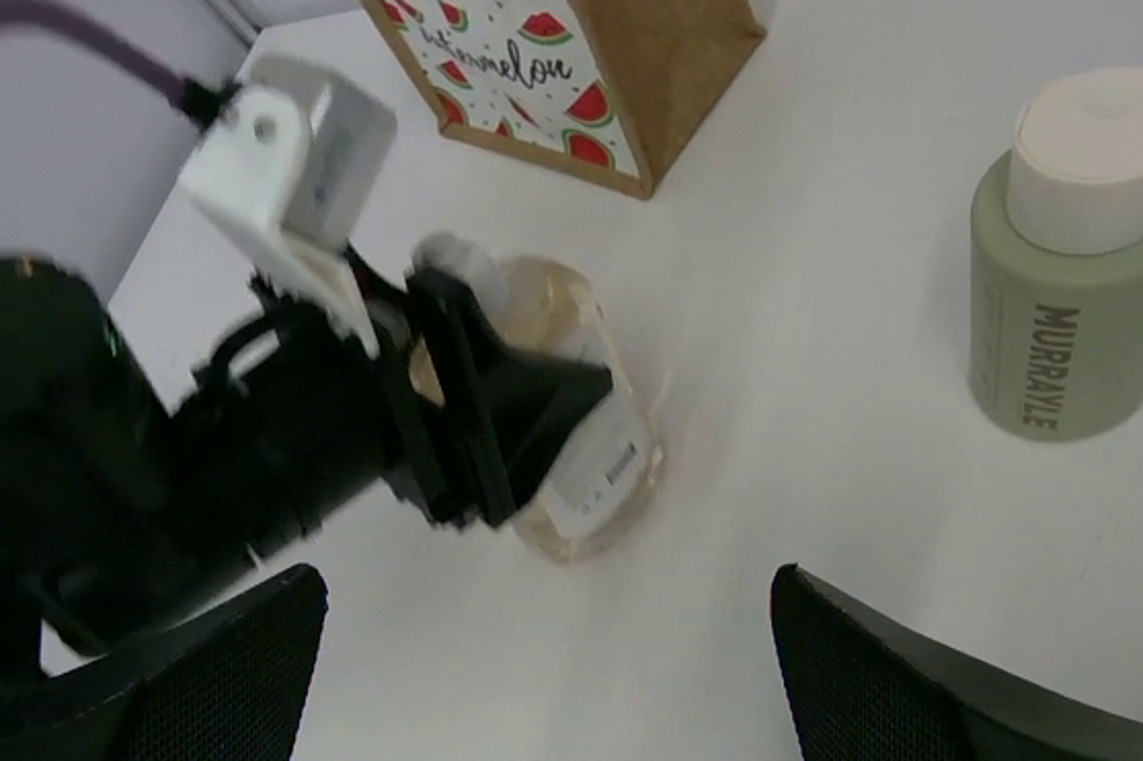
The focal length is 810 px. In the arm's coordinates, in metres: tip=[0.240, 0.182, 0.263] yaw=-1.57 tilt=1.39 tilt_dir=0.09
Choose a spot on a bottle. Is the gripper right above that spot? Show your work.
Bottle: at (1086, 220)
Where the gripper would land: (815, 755)
Offset right in the image ≈ 0.128 m
Offset up in the image ≈ 0.128 m
Image right, in the arm's axes = (cos(yaw), sin(yaw)) = (cos(-1.57), sin(-1.57)) = (0.001, -1.000)
Image up, in the arm's axes = (-sin(yaw), cos(yaw)) = (1.000, 0.001)
Move = offset right * image right + offset up * image up = 0.128 * (0.001, -1.000) + 0.128 * (1.000, 0.001) = (0.128, -0.128) m
New position = tip + move = (0.240, 0.182) + (0.128, -0.128) = (0.368, 0.054) m
Distance to move = sqrt(0.128^2 + (-0.128)^2) = 0.181 m
Lined up (within 0.02 m)? 0.181 >= 0.02, so no
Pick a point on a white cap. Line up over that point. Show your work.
White cap: at (1105, 138)
Where the gripper would land: (815, 755)
Offset right in the image ≈ 0.136 m
Offset up in the image ≈ 0.141 m
Image right, in the arm's axes = (cos(yaw), sin(yaw)) = (cos(-1.57), sin(-1.57)) = (0.001, -1.000)
Image up, in the arm's axes = (-sin(yaw), cos(yaw)) = (1.000, 0.001)
Move = offset right * image right + offset up * image up = 0.136 * (0.001, -1.000) + 0.141 * (1.000, 0.001) = (0.141, -0.136) m
New position = tip + move = (0.240, 0.182) + (0.141, -0.136) = (0.381, 0.046) m
Distance to move = sqrt(0.141^2 + (-0.136)^2) = 0.196 m
Lined up before moving (within 0.02 m)? 0.196 >= 0.02, so no
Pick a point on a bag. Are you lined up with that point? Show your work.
Bag: at (589, 83)
Where the gripper would land: (815, 755)
Offset right in the image ≈ -0.053 m
Offset up in the image ≈ 0.360 m
Image right, in the arm's axes = (cos(yaw), sin(yaw)) = (cos(-1.57), sin(-1.57)) = (0.001, -1.000)
Image up, in the arm's axes = (-sin(yaw), cos(yaw)) = (1.000, 0.001)
Move = offset right * image right + offset up * image up = -0.053 * (0.001, -1.000) + 0.360 * (1.000, 0.001) = (0.360, 0.053) m
New position = tip + move = (0.240, 0.182) + (0.360, 0.053) = (0.600, 0.235) m
Distance to move = sqrt(0.360^2 + 0.053^2) = 0.364 m
Lined up (within 0.02 m)? 0.364 >= 0.02, so no
